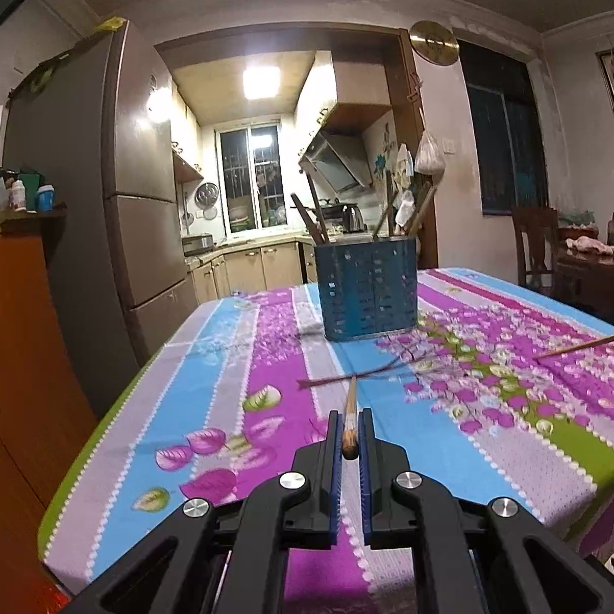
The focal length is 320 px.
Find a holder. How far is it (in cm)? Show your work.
Pixel: (367, 290)
Opposite edges: (319, 294), (417, 284)
Span in pixels = √((417 - 319)² + (294 - 284)²) = 99 px
True span ≈ 14.6 cm
Distance from the camera = focal length × true span / span in pixels = 320 × 14.6 / 99 = 47.2 cm
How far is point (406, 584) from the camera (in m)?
0.134
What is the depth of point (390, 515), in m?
0.071
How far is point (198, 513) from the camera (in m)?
0.063
